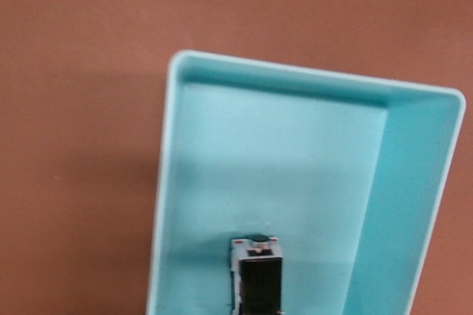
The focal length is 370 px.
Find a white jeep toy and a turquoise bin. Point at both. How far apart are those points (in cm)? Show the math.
White jeep toy: pixel (256, 290), depth: about 38.0 cm
Turquoise bin: pixel (167, 201), depth: about 33.4 cm
Offset in the image plane: about 12.5 cm
Depth offset = 38.0 - 33.4 = 4.6 cm
Total distance = sqrt(offset in the image plane^2 + depth offset^2) = sqrt(12.5^2 + 4.6^2) = 13.3 cm
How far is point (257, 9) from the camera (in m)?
0.37
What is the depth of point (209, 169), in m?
0.40
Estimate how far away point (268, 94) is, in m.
0.39
